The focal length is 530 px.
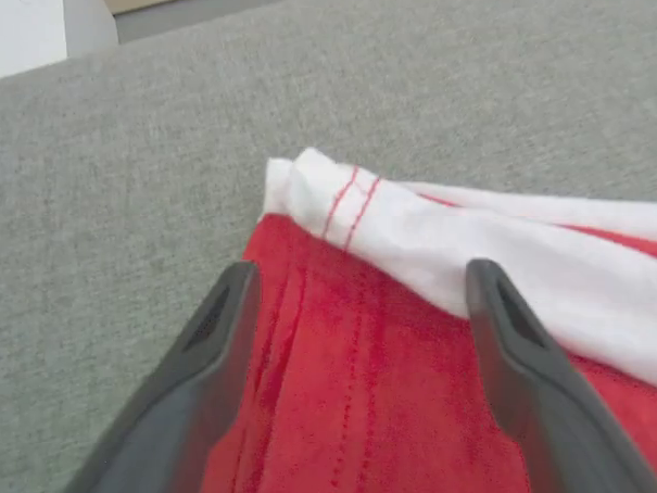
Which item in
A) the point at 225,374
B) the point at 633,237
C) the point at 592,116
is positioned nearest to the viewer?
the point at 225,374

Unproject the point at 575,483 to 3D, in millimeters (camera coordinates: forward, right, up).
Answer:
(64, 30, -29)

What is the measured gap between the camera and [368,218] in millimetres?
112

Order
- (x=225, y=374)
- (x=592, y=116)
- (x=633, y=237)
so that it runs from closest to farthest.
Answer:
(x=225, y=374)
(x=633, y=237)
(x=592, y=116)

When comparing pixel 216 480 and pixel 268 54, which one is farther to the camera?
pixel 268 54

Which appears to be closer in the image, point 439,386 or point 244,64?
point 439,386

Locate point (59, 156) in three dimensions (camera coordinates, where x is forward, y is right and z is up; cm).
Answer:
(14.4, -7.3, 2.4)

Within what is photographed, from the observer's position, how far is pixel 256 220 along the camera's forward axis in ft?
0.43

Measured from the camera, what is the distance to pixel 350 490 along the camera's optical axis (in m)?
0.10

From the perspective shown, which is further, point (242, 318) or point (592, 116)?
point (592, 116)

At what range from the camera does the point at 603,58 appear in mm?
145

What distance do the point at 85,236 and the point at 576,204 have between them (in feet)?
0.38

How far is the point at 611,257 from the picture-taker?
0.10 metres

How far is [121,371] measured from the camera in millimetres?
115

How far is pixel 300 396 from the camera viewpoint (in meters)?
0.11

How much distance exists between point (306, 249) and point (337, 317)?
1.8 centimetres

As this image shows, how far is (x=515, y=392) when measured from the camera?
0.08m

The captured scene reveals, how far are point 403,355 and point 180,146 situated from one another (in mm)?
81

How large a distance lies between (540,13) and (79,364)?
156mm

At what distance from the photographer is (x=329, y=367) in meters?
0.11

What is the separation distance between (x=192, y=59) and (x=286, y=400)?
4.12 inches

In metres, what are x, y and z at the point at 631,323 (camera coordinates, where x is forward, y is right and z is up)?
(0.104, 0.060, -0.015)

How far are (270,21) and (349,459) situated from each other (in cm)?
12.9
